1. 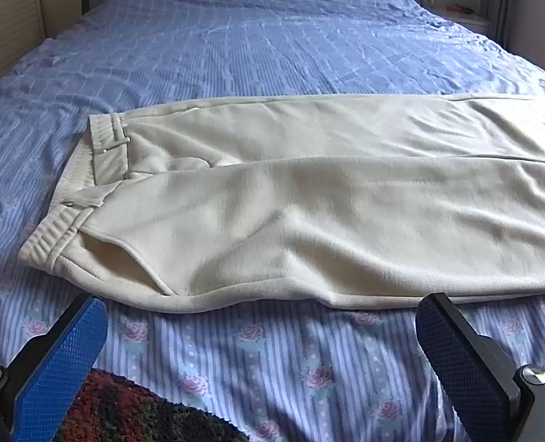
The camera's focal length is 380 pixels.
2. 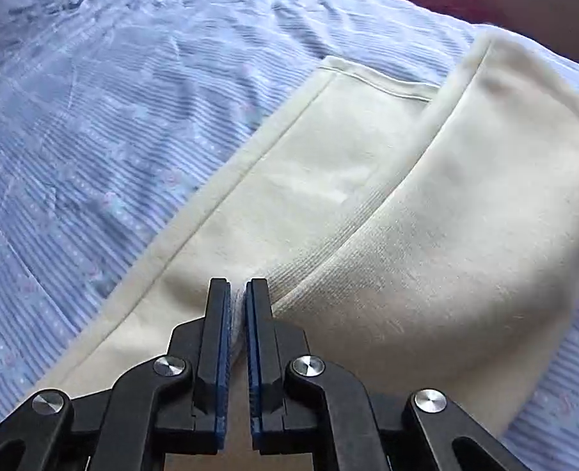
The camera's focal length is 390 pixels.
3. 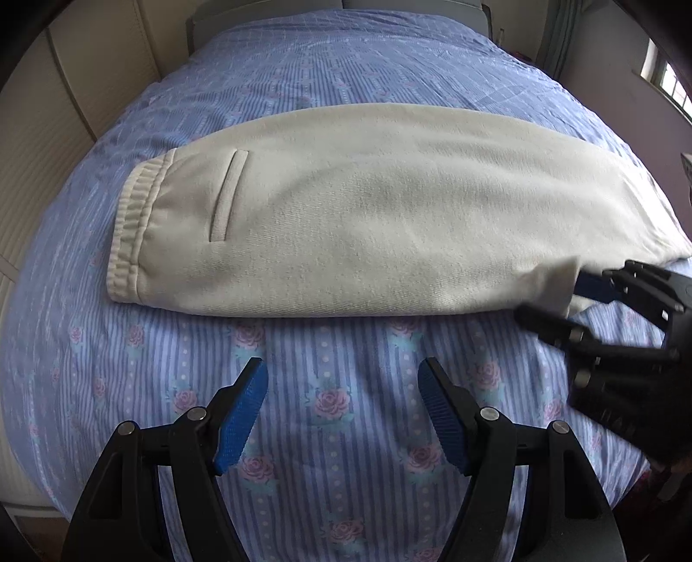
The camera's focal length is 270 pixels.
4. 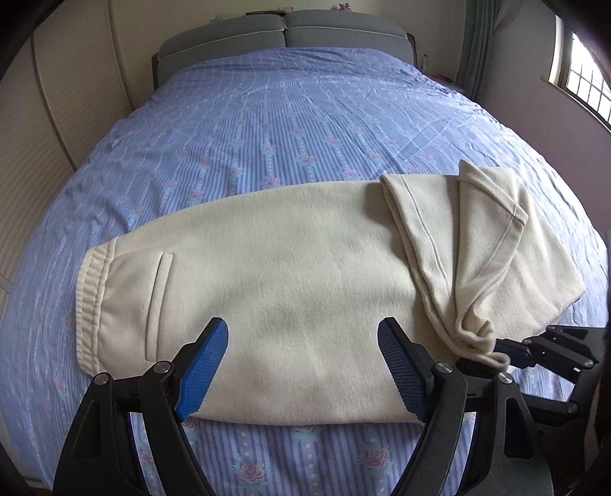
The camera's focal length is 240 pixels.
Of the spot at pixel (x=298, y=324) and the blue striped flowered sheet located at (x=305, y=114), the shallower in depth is the spot at pixel (x=298, y=324).
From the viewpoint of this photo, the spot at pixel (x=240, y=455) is 131 mm away.
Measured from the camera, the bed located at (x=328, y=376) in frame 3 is 152 mm away.
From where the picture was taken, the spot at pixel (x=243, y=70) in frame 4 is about 798 mm away.
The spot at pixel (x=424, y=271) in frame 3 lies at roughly 157 mm from the camera.
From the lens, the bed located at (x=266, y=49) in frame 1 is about 784 mm away.
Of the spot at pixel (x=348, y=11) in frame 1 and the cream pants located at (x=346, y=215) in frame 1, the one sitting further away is the spot at pixel (x=348, y=11) in frame 1.
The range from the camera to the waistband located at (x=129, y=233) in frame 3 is 159 mm.
